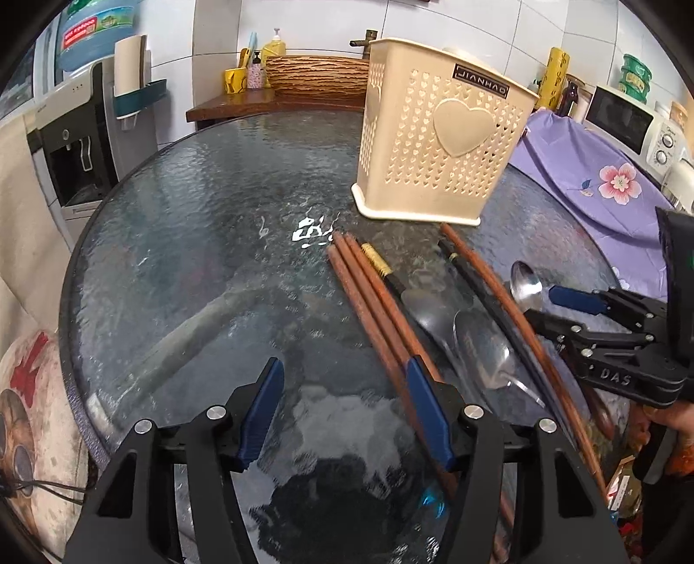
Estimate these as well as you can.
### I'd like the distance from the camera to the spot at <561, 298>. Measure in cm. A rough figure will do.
roughly 18 centimetres

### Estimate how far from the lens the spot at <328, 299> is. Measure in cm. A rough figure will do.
roughly 17 centimetres

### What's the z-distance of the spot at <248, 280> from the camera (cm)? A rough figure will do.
roughly 17 centimetres

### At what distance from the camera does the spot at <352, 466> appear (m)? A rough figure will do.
roughly 0.11 metres

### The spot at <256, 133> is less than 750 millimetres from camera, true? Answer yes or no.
yes

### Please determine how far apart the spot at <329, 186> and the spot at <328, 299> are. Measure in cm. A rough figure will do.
roughly 15 centimetres

